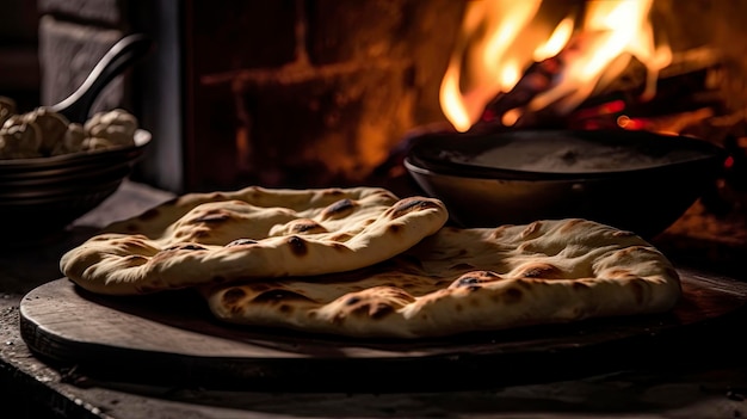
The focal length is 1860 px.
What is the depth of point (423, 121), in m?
1.626
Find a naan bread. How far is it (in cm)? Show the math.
Position in the image: (467, 284)
Edges: (213, 309), (671, 266)
Apparent size = √((671 − 213)² + (309 − 266)²) = 460 px
True size ≈ 24.9 cm
Distance = focal length × true size ÷ apparent size = 1860 × 24.9 ÷ 460 = 100.7 cm
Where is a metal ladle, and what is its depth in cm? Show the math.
Position in the image: (103, 76)
Edges: (63, 115), (143, 35)
Apparent size = √((143 − 63)² + (115 − 35)²) = 113 px
True size ≈ 8.3 cm
Distance = focal length × true size ÷ apparent size = 1860 × 8.3 ÷ 113 = 136.6 cm
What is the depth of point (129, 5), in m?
1.507
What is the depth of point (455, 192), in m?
1.204
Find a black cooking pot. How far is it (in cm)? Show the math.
Position in the image: (565, 176)
Edges: (409, 173), (715, 178)
Apparent size = √((715 − 409)² + (178 − 173)²) = 306 px
True size ≈ 19.6 cm
Distance = focal length × true size ÷ apparent size = 1860 × 19.6 ÷ 306 = 119.1 cm
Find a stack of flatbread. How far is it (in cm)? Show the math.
Position in the image: (375, 263)
Edges: (74, 248), (675, 282)
Apparent size = √((675 − 74)² + (282 − 248)²) = 602 px
True size ≈ 33.5 cm
Distance = focal length × true size ÷ apparent size = 1860 × 33.5 ÷ 602 = 103.5 cm
